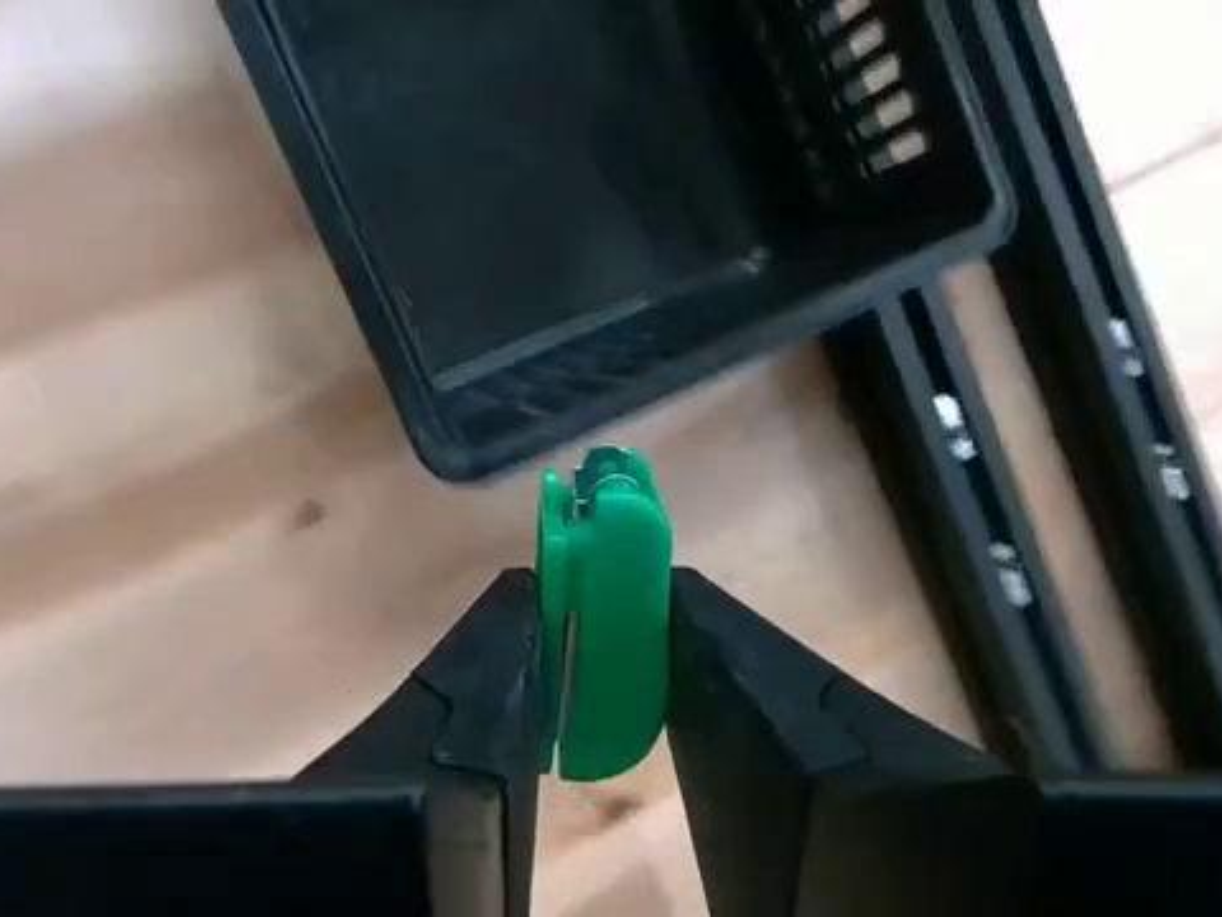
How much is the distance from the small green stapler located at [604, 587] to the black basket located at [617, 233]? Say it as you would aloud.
Four inches.
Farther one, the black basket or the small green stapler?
The black basket.
